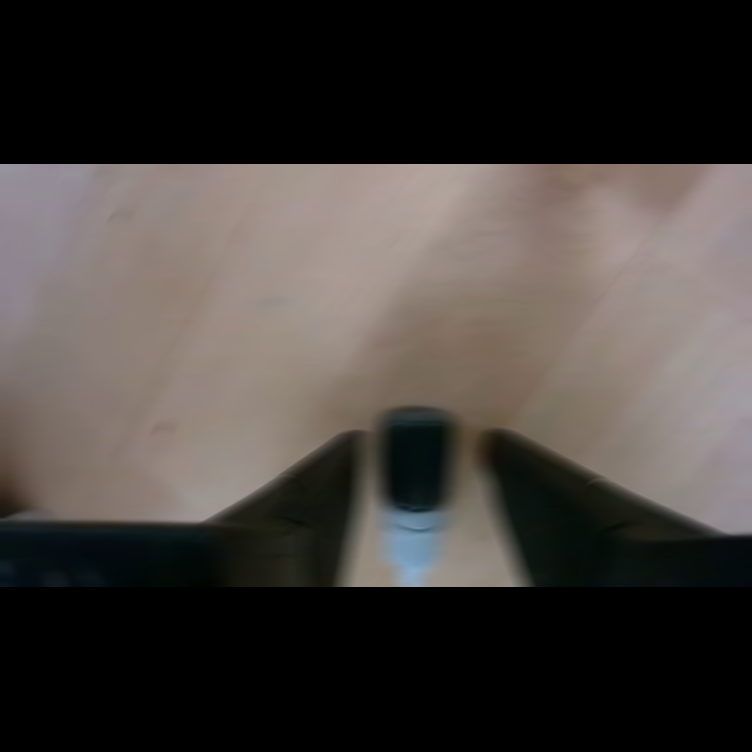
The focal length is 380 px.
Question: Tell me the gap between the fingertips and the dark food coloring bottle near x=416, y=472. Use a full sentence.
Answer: Distance from the claw tips to the dark food coloring bottle near x=416, y=472 is estimated at 1.7cm.

